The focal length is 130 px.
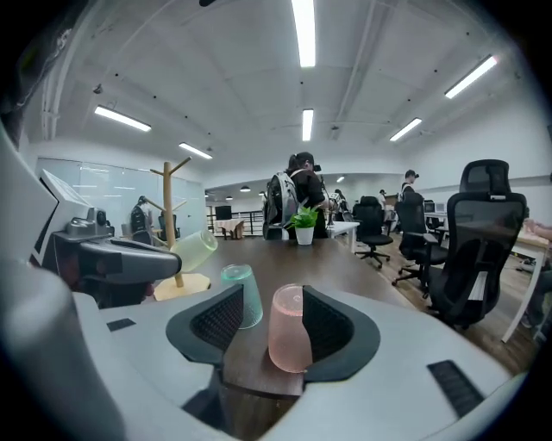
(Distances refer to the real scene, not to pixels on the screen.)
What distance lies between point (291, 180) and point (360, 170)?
4422mm

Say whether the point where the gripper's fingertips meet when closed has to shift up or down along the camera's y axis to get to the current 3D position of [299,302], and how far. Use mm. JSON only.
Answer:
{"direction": "down", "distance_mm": 38}

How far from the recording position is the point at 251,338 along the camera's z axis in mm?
166

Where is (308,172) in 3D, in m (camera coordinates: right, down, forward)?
(0.279, -0.391, 0.989)

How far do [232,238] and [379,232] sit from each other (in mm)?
4145

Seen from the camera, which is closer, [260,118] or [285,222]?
[285,222]

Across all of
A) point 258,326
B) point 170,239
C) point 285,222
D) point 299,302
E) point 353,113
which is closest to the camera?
point 299,302

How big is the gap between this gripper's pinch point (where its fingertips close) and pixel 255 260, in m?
0.44

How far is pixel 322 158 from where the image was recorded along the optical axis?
4.18 m

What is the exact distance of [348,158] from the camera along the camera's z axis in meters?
3.97

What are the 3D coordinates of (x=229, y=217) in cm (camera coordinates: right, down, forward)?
(-145.5, -13.7, 424.2)

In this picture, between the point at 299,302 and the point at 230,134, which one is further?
the point at 230,134

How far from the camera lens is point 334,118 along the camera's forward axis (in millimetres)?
2987

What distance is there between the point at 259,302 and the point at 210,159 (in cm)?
592.0

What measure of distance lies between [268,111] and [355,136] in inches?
117.39

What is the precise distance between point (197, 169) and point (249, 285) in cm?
573.6

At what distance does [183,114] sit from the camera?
95.68 inches

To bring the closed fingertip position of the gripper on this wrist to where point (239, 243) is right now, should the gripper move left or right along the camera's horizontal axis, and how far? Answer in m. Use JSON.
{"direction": "left", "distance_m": 0.220}

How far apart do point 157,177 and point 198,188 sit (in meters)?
1.75

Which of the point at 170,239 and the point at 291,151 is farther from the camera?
the point at 291,151

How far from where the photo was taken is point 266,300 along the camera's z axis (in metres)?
0.28

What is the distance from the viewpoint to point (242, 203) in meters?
6.17

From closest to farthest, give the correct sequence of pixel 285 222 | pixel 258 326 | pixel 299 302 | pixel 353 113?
pixel 299 302 → pixel 258 326 → pixel 285 222 → pixel 353 113

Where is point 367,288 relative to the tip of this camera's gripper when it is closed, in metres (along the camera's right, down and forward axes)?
(0.248, 0.118, 0.164)

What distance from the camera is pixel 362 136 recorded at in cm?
346.4

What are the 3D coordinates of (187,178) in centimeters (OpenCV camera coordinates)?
(-309.6, -155.3, 410.6)

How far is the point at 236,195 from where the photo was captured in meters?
6.13
